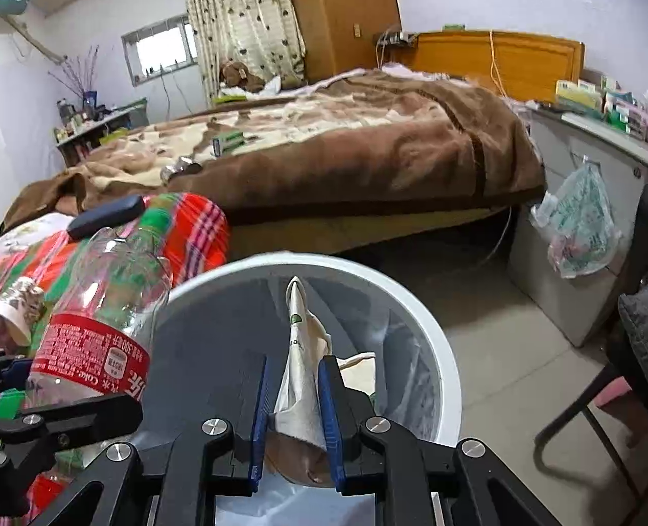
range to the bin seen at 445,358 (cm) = 16.3
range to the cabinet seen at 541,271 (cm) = 76.8
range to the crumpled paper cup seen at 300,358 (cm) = 11.1
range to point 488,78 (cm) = 106.2
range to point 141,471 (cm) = 5.5
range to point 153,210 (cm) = 41.0
